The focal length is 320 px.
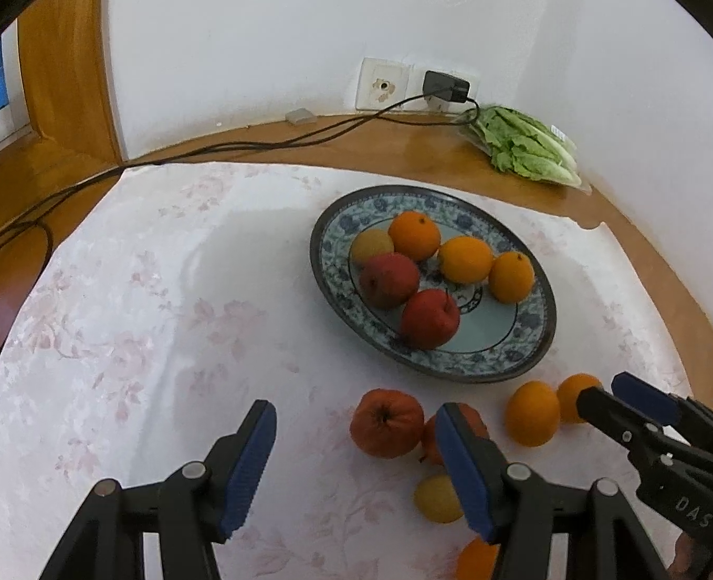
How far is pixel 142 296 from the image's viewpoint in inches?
6.66

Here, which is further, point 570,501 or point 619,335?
point 619,335

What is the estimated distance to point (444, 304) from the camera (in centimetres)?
16.0

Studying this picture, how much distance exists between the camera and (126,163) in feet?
0.948

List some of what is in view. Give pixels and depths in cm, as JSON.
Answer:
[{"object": "table", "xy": [104, 334], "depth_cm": 14.7}]

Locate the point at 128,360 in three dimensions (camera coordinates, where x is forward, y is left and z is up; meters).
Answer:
(0.141, 0.124, -0.035)

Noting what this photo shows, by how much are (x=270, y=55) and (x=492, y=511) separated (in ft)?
1.474

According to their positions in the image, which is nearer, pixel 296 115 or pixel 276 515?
pixel 276 515

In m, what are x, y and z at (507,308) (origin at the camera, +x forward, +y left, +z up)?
(0.205, -0.104, -0.011)

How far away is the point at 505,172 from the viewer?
1.300 feet

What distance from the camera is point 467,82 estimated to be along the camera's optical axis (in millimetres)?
407

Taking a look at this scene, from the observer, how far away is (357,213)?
23.4 centimetres

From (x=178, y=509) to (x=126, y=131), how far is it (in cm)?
39.3

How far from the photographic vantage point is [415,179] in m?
0.324

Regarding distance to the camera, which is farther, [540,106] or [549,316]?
[540,106]

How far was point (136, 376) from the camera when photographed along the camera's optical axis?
0.447ft

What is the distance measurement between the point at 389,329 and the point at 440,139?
36.1 centimetres

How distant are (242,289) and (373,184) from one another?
0.567 feet
